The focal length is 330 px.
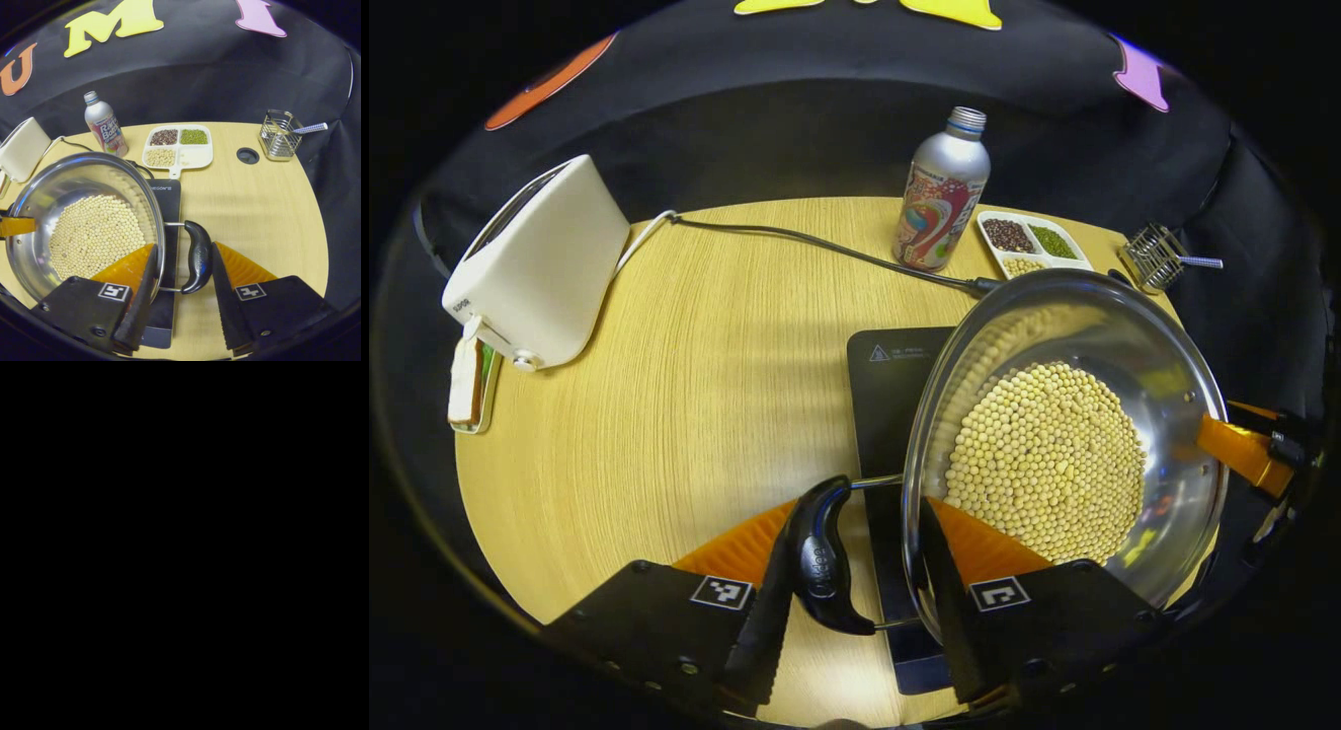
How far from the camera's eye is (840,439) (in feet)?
0.609

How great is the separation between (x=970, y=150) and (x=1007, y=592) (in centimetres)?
23.4

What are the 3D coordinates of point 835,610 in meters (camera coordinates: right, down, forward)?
(-0.009, 0.104, 0.088)

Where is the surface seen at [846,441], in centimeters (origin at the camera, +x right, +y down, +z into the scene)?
(-0.5, 5.1, 18.5)

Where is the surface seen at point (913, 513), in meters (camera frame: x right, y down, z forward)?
(0.021, 0.064, 0.110)

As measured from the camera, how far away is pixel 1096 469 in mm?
165

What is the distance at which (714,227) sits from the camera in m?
0.255

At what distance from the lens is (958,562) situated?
86 millimetres

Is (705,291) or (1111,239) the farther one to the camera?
(1111,239)

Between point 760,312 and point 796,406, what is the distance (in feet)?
0.268

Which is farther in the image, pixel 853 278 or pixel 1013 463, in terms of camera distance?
pixel 853 278

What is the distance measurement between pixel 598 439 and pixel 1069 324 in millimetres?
329

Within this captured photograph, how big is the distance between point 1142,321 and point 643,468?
0.347m

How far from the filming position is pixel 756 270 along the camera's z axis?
23.6 cm

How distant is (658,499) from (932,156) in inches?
11.40

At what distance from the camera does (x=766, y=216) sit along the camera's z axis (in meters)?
0.269

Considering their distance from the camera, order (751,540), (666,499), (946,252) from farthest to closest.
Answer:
(946,252) > (666,499) > (751,540)

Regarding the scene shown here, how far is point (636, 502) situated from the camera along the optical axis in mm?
155

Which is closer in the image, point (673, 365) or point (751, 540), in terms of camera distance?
point (751, 540)

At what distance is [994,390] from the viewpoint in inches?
7.26

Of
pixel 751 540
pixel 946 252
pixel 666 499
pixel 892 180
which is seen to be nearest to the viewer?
pixel 751 540

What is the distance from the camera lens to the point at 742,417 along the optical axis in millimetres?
187

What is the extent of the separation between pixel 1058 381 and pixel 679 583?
0.234 metres
